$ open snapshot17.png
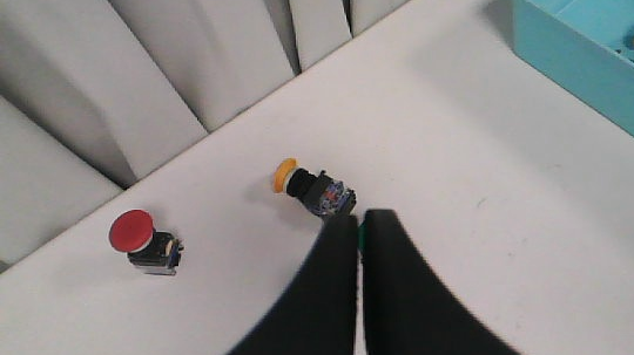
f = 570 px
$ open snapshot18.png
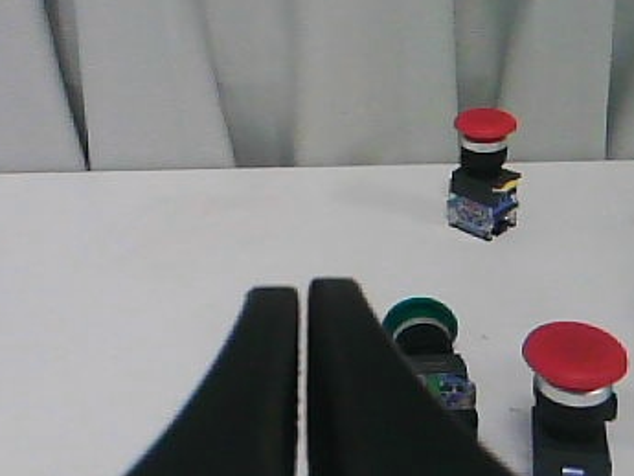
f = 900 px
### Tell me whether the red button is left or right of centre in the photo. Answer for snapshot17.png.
left

